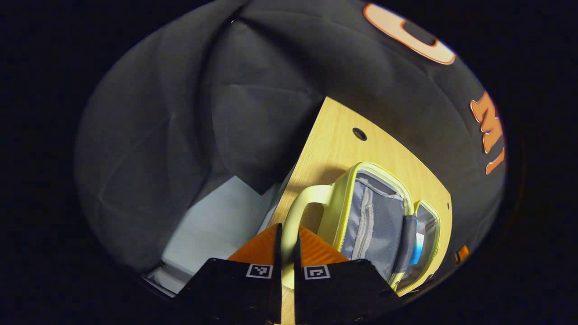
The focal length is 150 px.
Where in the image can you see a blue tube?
(417, 245)

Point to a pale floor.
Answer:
(212, 225)

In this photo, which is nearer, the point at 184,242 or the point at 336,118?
the point at 336,118

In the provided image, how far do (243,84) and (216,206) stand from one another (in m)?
0.80

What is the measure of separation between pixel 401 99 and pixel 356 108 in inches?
7.25

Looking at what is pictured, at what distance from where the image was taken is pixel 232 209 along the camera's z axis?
830mm

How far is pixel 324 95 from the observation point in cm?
48.0

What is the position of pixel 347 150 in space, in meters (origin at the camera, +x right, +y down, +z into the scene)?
(0.152, -0.042, 0.350)

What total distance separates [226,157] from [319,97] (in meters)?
0.54

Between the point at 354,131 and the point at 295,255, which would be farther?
the point at 354,131

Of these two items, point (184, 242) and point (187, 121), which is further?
point (184, 242)

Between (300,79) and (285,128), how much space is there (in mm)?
242

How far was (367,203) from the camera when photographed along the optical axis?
221 mm

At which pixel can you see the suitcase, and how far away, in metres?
[375, 216], 0.208 metres

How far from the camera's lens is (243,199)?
880 millimetres

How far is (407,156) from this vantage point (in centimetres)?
47.1

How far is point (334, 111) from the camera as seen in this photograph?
44.2 centimetres

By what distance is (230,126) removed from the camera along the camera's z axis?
0.53 metres

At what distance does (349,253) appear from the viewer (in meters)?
0.16

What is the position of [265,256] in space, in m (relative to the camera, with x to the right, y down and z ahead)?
(-0.015, 0.069, 0.078)
